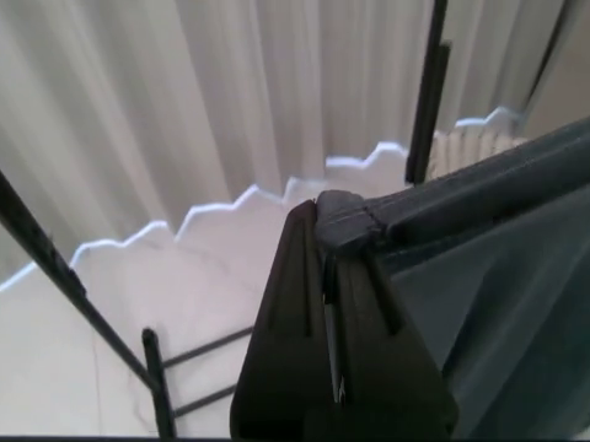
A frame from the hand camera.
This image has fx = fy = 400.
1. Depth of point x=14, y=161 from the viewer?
around 112.9 centimetres
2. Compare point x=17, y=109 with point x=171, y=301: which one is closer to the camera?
point x=17, y=109
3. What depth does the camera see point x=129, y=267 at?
around 135.6 centimetres
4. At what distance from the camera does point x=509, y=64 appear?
around 168.4 centimetres
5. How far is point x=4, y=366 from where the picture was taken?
around 112.0 centimetres
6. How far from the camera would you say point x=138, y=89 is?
around 113.2 centimetres
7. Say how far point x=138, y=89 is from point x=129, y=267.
around 59.8 centimetres
